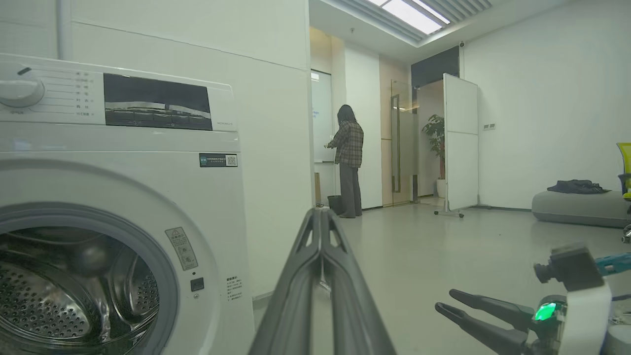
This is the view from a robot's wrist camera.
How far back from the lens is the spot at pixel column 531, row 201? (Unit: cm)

289.8cm

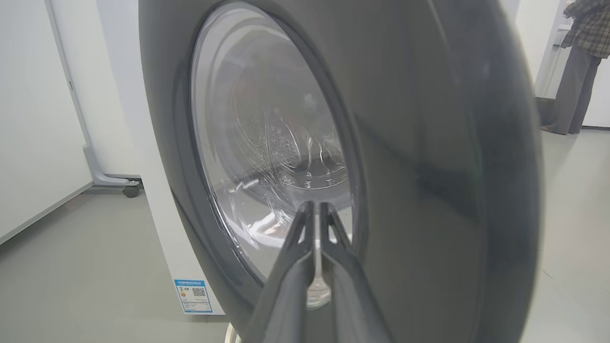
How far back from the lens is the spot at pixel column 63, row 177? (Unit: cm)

100.1cm

